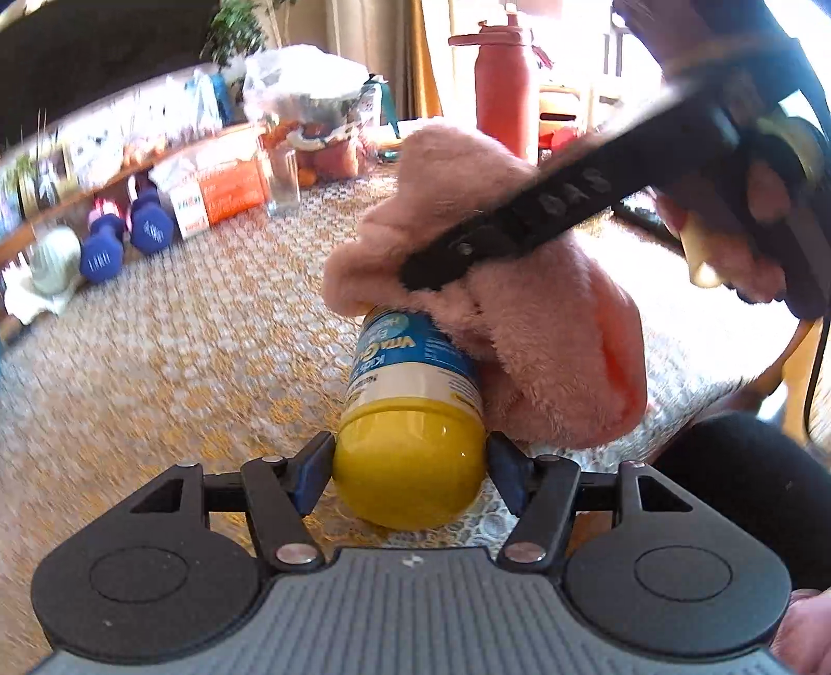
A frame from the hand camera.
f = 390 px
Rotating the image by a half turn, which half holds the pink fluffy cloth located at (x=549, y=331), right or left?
Left

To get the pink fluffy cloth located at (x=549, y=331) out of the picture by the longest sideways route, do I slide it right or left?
Left

